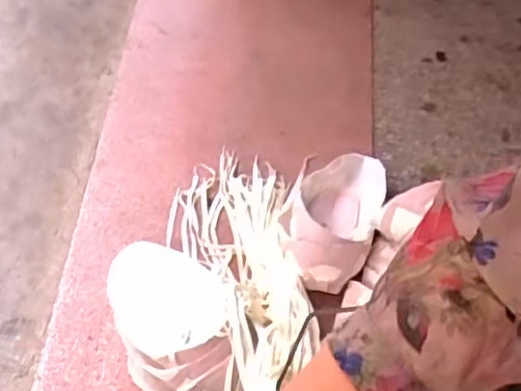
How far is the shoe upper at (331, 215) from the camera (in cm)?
102.6
